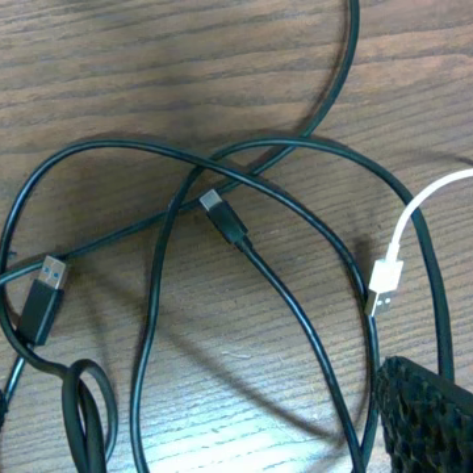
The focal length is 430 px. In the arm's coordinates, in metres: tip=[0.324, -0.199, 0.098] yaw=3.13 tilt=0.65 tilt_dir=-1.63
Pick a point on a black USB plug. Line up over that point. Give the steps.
Black USB plug: at (44, 300)
Spot straight below the gripper: (172, 353)
Gap right in the picture ~ -0.057 m
Gap up in the picture ~ 0.023 m
Picture right, in the arm's axes = (cos(yaw), sin(yaw)) = (cos(3.13), sin(3.13)) = (-1.000, 0.012)
Picture up, in the arm's axes = (-sin(yaw), cos(yaw)) = (-0.012, -1.000)
Move = gap right * picture right + gap up * picture up = -0.057 * (-1.000, 0.012) + 0.023 * (-0.012, -1.000) = (0.057, -0.024) m
Target = tip + move = (0.324, -0.199) + (0.057, -0.024) = (0.381, -0.223) m
Length of the move = sqrt(0.057**2 + (-0.024)**2) = 0.062 m
Lined up already (within 0.02 m)? 0.062 >= 0.02, so no
